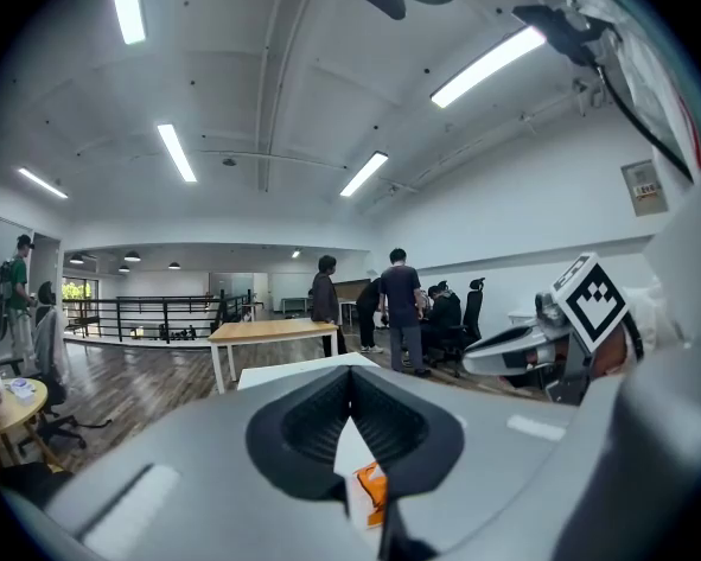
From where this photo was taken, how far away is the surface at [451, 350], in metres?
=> The depth of the surface at [451, 350] is 1.957 m.
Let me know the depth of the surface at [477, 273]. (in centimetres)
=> Seen from the camera, the surface at [477, 273] lies at a depth of 221.8 cm.
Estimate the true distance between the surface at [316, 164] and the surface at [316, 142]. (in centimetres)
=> Measured point to point, the surface at [316, 164] and the surface at [316, 142] are 44.6 cm apart.
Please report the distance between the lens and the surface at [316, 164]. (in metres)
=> Along the camera's viewing axis, the surface at [316, 164] is 2.106 m out.
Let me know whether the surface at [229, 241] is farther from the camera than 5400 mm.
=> No
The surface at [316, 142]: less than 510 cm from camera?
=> Yes
